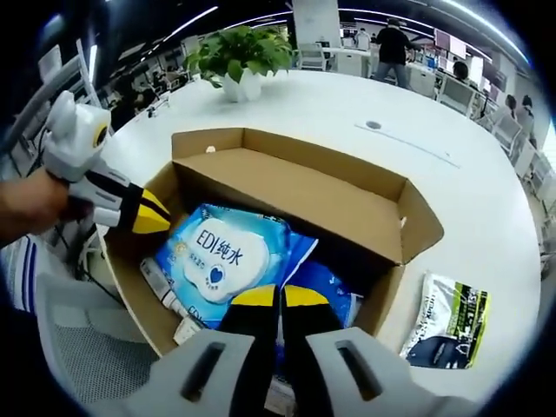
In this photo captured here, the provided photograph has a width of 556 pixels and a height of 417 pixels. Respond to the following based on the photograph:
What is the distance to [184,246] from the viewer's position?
0.170 m

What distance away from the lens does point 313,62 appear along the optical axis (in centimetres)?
240.9

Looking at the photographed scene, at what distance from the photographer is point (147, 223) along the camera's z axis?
0.164 metres

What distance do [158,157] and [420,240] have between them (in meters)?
0.575

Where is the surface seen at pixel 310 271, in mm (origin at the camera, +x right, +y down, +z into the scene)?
(27, 57, 148)

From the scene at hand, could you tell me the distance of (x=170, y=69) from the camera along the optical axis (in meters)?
3.953

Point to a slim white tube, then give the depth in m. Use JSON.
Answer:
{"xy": [160, 282], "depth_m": 0.175}

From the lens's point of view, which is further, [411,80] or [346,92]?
[411,80]

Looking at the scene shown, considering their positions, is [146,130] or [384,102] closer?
[384,102]

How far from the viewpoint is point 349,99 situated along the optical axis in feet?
1.633

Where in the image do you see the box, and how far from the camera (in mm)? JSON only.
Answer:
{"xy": [287, 186], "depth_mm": 197}

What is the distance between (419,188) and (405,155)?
0.305ft

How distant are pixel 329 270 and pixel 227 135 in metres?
0.274

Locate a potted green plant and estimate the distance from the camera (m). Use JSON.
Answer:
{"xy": [235, 56], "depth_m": 0.407}

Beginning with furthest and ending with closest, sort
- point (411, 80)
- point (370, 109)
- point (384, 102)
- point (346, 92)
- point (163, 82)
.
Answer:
1. point (163, 82)
2. point (411, 80)
3. point (346, 92)
4. point (384, 102)
5. point (370, 109)

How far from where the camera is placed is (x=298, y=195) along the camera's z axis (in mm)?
179

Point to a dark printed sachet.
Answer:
(447, 316)

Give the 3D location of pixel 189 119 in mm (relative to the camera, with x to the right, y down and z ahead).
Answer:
(-329, -319, 567)

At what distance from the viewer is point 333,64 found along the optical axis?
2.359 metres

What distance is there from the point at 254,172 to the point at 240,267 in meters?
0.123

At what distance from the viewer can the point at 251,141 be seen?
0.327m
